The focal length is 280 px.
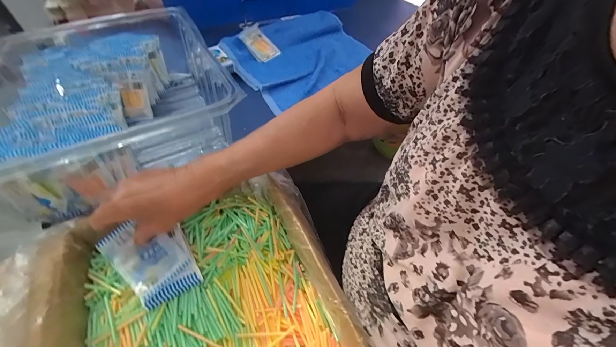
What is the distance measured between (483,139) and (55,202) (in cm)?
48.8

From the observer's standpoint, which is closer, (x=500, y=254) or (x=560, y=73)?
(x=560, y=73)

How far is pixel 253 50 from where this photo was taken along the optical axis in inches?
28.92

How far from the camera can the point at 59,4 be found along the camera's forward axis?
938 mm

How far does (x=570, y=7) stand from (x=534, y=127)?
0.06m

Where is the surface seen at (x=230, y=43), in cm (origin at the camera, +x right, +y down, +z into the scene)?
(-20.4, -34.1, 72.9)

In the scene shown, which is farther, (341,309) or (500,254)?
(341,309)

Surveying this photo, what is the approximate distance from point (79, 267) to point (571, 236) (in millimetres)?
471

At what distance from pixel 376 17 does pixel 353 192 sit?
35.02 inches

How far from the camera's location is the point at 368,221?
0.35 m

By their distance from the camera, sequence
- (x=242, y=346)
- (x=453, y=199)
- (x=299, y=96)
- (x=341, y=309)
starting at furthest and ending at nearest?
(x=299, y=96)
(x=242, y=346)
(x=341, y=309)
(x=453, y=199)

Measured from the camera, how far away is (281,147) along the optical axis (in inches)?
13.65

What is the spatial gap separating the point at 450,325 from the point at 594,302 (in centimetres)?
9.5

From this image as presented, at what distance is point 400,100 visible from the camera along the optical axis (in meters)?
0.28

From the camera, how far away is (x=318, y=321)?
325 millimetres

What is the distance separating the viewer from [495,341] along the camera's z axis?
0.18 metres

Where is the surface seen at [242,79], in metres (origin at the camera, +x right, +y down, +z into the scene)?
(-0.156, -0.223, 0.662)

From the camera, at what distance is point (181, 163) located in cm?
49.7

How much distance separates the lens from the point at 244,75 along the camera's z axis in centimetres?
67.0

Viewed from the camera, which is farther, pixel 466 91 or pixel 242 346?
pixel 242 346

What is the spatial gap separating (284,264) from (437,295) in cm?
20.4

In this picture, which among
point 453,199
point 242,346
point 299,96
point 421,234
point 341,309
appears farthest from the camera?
point 299,96

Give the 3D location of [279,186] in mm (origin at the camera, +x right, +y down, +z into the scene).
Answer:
(-40, 18, 388)
